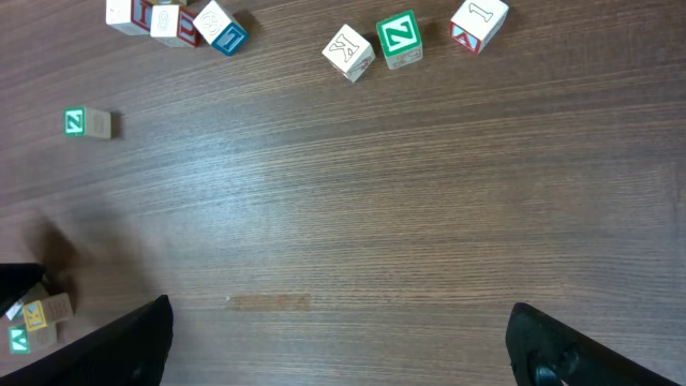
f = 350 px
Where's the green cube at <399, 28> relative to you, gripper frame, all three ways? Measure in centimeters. The move is 4.5cm right, 7.5cm up and 22.7cm forward.
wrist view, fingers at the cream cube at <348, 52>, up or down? Up, as the camera sees it.
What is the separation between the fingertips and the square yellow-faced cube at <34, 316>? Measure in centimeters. My estimate: 43.9cm.
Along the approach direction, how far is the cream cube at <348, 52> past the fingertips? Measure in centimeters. Looks like 23.0cm.
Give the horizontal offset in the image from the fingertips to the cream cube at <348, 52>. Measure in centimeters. 0.6cm right.
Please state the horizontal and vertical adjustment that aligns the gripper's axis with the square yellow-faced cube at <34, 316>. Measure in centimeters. To line the gripper up with the square yellow-faced cube at <34, 316> in its own frame, it should move 32.9cm left and 20.4cm down.
